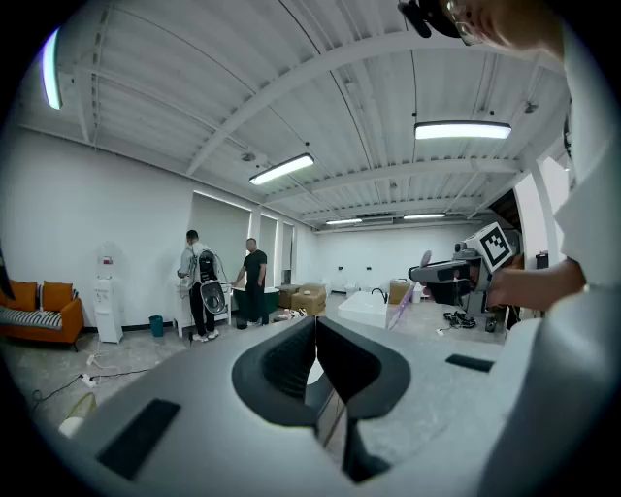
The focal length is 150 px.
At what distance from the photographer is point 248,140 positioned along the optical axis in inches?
64.14

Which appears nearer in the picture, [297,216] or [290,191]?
[290,191]

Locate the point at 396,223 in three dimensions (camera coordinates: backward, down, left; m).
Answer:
(-4.432, -0.767, -2.763)

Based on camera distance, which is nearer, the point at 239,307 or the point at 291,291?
the point at 239,307

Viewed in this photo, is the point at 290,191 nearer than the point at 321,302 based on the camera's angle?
Yes

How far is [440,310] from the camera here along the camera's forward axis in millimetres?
2922

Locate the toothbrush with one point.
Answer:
[401,304]

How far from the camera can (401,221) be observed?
4.403 m

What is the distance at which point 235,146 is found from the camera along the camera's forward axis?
170.3 centimetres

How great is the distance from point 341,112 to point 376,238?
13.558ft

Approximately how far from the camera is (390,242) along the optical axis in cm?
454.6

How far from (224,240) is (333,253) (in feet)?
11.825

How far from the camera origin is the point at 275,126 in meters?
1.443

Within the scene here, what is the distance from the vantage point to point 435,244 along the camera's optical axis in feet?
12.864

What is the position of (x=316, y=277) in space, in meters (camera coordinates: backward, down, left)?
(-5.495, 1.154, -0.155)

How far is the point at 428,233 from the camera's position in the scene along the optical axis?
4.042 meters

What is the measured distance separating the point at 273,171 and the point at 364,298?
267.1 centimetres

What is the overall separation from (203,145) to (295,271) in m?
4.014
